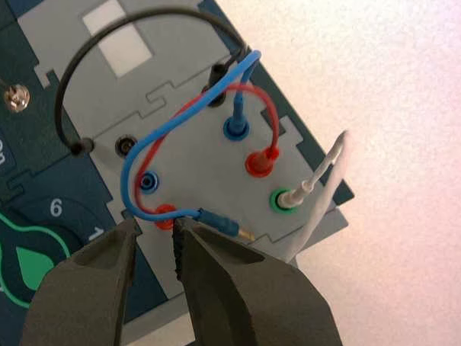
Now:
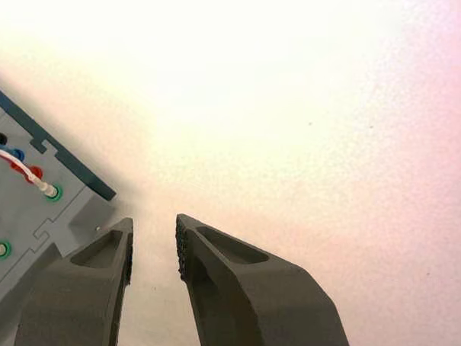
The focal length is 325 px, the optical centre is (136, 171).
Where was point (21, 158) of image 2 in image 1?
[245, 134]
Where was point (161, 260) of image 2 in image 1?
[336, 301]
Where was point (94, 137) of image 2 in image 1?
hidden
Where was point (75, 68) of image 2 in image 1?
[284, 6]
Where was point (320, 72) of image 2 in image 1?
out of view
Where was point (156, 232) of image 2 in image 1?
[339, 265]
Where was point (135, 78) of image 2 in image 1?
[369, 46]
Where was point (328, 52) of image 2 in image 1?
out of view
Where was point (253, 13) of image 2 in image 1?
out of view
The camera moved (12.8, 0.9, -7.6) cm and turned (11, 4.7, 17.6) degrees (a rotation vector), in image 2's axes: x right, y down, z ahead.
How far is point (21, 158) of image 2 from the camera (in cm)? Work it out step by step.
Match in image 1: (245, 134)
Lens distortion: small
With the camera's turn undone = (245, 134) rotated by (-11, -4.7, -17.6) degrees = (209, 170)
Disparity in x = 209 - 21 = 188 px
Pixels from centre = 209 - 136 = 73 px
Depth = (focal length * move right - pixels from centre * move ahead) / disparity = (325 * 12.8 - 73 * (-7.6)) / 188 = (4160 - (-554.8)) / 188 = 4714.8 / 188 = 25.1 cm
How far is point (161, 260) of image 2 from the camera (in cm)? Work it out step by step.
Match in image 1: (336, 301)
Lens distortion: small
With the camera's turn undone = (336, 301) rotated by (-11, -4.7, -17.6) degrees = (355, 302)
Disparity in x = 355 - 161 = 194 px
Pixels from centre = 355 - 136 = 219 px
Depth = (focal length * move right - pixels from centre * move ahead) / disparity = (325 * 12.8 - 219 * (-7.6)) / 194 = (4160 - (-1664.4)) / 194 = 5824.4 / 194 = 30.0 cm
